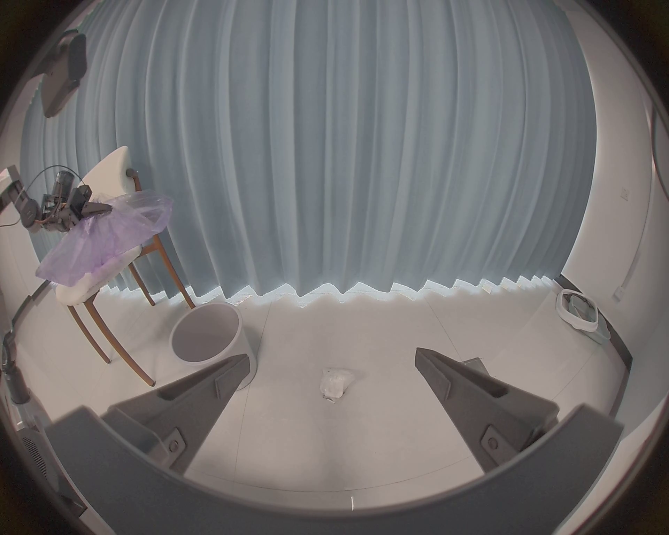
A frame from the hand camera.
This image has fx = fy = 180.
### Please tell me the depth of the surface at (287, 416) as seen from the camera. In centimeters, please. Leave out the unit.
43.6

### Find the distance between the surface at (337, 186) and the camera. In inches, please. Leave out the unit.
25.8

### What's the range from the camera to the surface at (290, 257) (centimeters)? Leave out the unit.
78.2

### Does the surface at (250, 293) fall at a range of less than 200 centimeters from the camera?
yes

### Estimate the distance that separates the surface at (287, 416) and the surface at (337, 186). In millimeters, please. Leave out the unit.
804

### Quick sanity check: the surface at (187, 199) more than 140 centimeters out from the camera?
no

